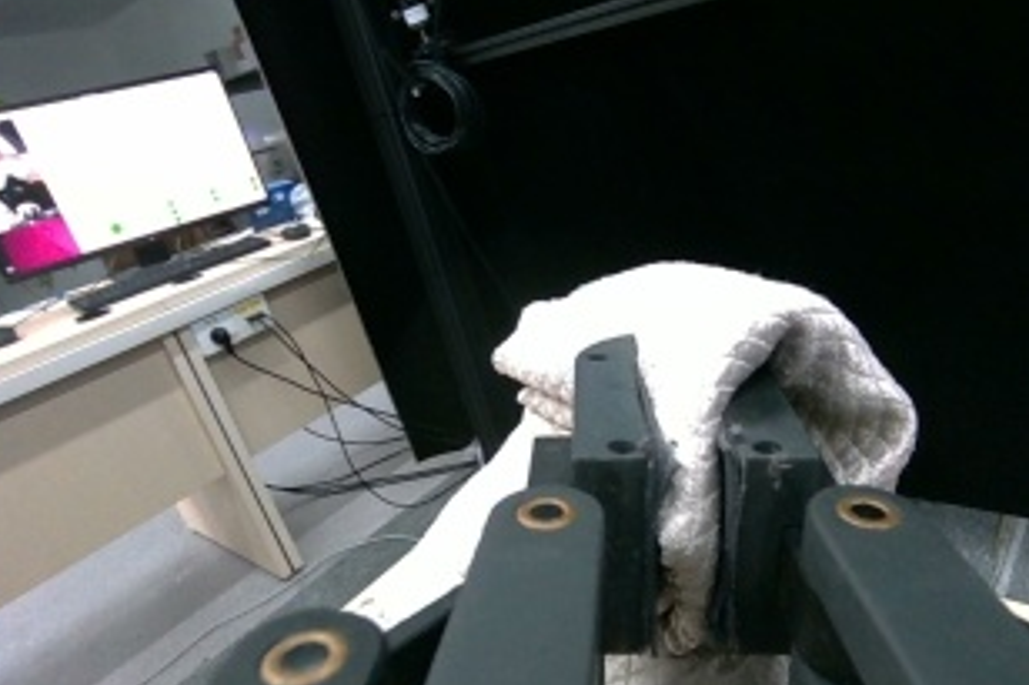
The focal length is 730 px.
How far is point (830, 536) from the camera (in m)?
0.067
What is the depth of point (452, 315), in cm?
157.9
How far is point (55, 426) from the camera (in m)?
1.398
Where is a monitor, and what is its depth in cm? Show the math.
Pixel: (91, 172)
Endpoints: (75, 96), (121, 246)
Size in pixels = √((121 − 75)² + (246 − 96)²) = 157 px
True size ≈ 35.1 cm
Distance = focal length × true size ÷ size in pixels = 730 × 35.1 ÷ 157 = 163.2 cm
